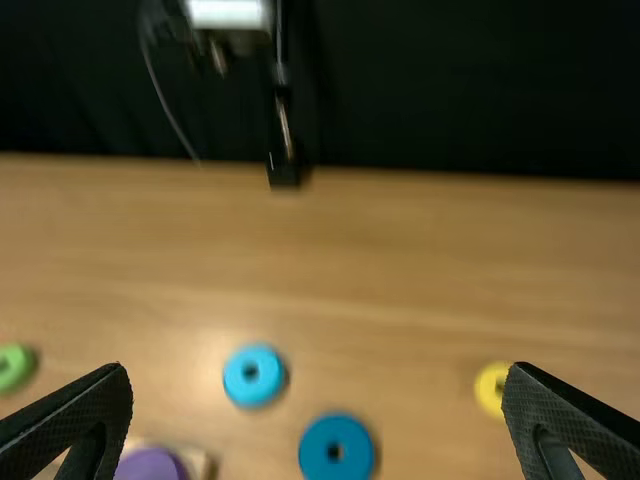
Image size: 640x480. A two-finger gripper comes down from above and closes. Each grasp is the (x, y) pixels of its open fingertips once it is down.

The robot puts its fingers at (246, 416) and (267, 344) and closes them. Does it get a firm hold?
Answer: Yes

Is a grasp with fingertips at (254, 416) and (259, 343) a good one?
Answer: Yes

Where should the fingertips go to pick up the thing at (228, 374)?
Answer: [[220, 403], [288, 354]]

